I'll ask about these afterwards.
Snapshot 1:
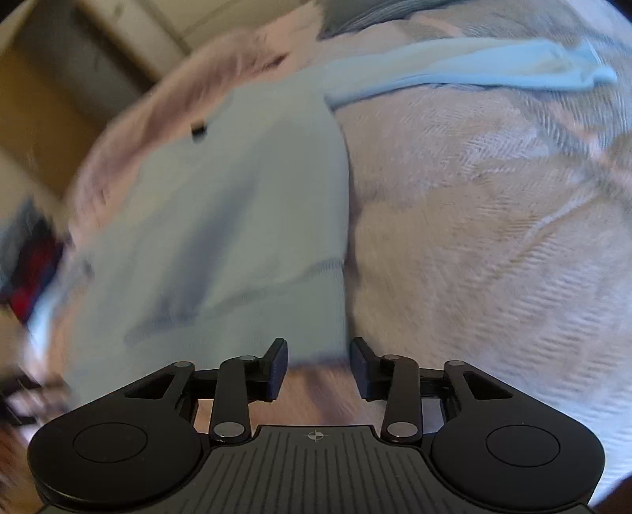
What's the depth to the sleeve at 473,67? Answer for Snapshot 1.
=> 214 mm
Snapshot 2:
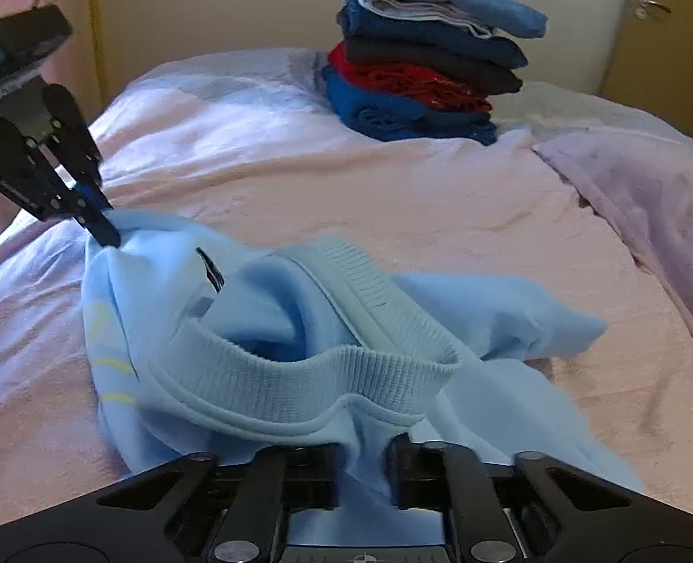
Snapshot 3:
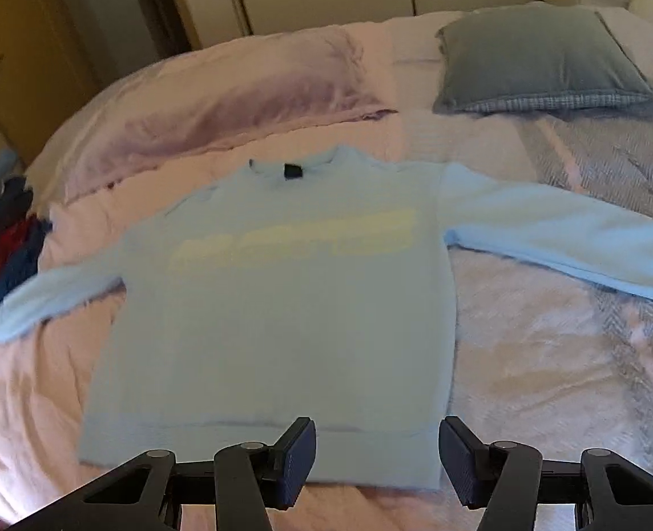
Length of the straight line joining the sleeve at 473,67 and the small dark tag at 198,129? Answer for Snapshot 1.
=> 455 mm
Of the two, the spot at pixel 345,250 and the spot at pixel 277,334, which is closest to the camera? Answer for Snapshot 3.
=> The spot at pixel 277,334
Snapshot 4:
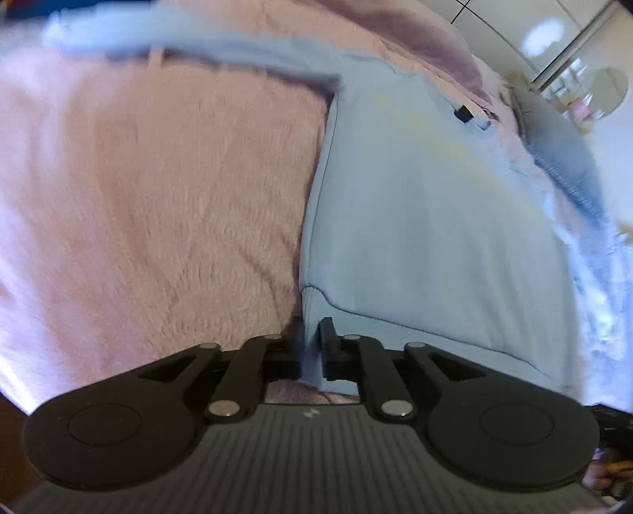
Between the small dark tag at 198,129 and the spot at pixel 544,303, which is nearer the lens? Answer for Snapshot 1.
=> The spot at pixel 544,303
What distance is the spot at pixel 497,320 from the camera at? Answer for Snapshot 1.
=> 125 mm
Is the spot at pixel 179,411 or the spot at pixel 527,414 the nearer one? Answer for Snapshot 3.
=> The spot at pixel 527,414
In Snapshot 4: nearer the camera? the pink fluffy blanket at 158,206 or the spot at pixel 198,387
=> The spot at pixel 198,387
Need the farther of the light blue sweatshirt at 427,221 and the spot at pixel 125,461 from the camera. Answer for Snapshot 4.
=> The light blue sweatshirt at 427,221
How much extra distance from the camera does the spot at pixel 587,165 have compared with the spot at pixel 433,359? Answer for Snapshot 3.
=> 159 mm
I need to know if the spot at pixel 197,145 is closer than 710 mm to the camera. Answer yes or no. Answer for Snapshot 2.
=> Yes
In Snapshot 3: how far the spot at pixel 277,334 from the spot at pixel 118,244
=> 402 mm
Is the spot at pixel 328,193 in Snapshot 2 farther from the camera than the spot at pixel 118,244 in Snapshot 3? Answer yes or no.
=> No
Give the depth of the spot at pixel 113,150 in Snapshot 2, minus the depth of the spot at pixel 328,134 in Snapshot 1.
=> 221 mm
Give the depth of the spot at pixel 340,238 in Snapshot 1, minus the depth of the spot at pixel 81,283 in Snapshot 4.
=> 66 mm
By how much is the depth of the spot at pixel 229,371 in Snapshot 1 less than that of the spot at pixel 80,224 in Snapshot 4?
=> 55 mm
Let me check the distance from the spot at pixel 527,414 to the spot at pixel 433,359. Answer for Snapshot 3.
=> 109 mm
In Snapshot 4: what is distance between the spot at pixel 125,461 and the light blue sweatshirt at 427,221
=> 276 mm
